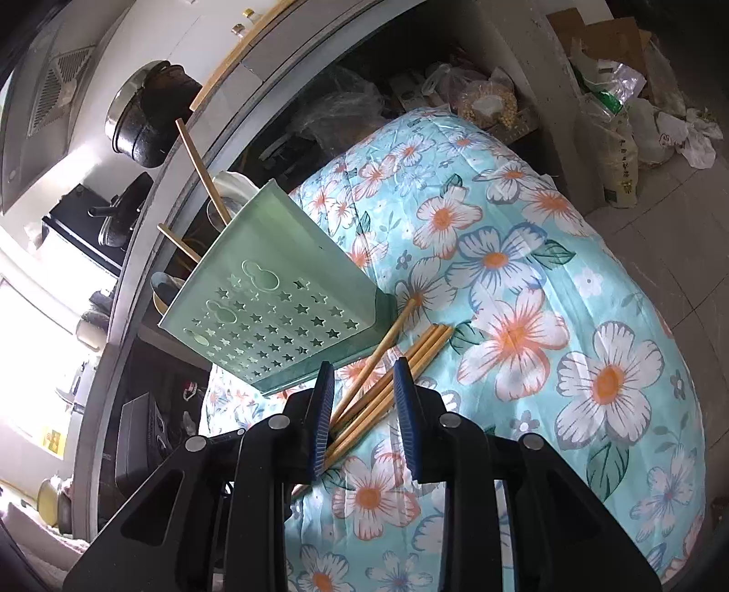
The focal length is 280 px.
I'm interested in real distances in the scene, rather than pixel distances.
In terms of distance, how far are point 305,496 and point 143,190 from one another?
1018 millimetres

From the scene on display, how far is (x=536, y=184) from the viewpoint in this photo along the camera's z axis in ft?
0.599

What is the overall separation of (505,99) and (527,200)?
0.421m

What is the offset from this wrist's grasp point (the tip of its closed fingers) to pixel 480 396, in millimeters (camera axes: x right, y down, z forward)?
(69, 20, 19)

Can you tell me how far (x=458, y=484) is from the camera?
0.175 feet

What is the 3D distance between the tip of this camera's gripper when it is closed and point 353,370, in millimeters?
102

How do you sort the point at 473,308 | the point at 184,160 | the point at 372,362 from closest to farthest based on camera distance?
the point at 473,308 → the point at 372,362 → the point at 184,160

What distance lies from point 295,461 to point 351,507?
0.452 ft

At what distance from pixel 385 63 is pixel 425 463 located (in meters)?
0.972

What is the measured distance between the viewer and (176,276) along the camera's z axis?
40.49 inches

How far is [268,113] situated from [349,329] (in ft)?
1.359

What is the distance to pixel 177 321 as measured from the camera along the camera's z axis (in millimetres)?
223

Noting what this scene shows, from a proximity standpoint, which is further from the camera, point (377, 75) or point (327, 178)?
point (377, 75)

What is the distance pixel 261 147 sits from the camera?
771mm

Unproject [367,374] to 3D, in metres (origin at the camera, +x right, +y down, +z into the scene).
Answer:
(0.005, 0.056, 0.212)

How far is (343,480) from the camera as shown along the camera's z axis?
0.591 ft

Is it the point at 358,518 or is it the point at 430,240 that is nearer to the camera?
the point at 358,518

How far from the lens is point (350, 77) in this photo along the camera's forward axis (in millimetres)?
444

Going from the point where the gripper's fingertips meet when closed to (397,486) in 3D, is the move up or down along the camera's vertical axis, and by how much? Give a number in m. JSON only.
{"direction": "down", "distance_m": 0.083}

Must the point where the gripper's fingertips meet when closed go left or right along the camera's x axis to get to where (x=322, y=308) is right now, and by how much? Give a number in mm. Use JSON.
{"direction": "left", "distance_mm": 29}

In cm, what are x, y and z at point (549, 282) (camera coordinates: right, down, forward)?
(11.6, -1.1, 14.4)

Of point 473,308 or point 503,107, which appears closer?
point 473,308

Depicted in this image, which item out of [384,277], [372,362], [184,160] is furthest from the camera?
[184,160]

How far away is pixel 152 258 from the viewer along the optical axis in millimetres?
542

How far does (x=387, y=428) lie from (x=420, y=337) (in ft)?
0.224

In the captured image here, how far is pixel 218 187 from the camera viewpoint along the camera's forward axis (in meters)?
0.185

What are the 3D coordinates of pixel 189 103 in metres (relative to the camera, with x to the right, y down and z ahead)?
(-0.418, -0.482, 0.457)
